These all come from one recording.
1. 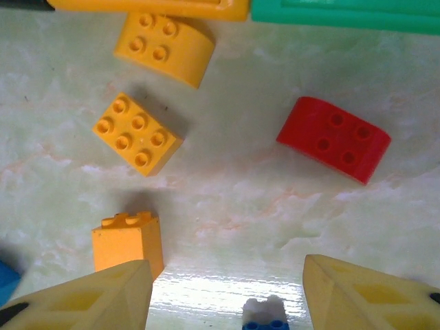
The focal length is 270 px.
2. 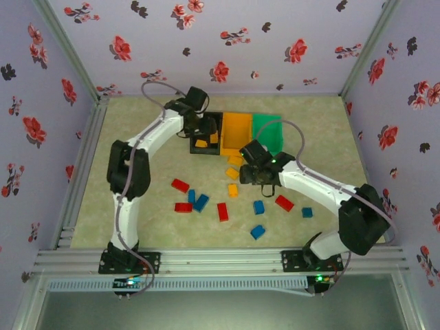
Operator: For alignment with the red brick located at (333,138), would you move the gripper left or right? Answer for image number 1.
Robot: right
